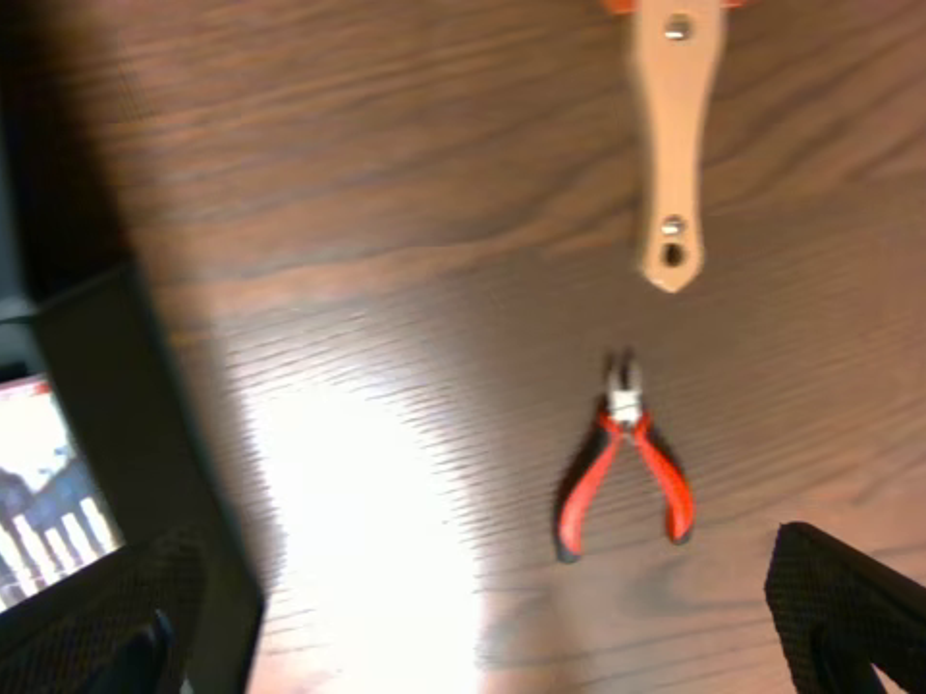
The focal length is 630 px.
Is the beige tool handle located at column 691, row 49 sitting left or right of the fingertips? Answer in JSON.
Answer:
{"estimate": "right"}
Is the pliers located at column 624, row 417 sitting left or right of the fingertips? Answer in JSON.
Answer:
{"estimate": "right"}
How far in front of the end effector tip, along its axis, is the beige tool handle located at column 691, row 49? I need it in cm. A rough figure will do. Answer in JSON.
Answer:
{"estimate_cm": 19}
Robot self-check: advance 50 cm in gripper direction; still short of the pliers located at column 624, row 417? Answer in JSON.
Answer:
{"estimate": false}
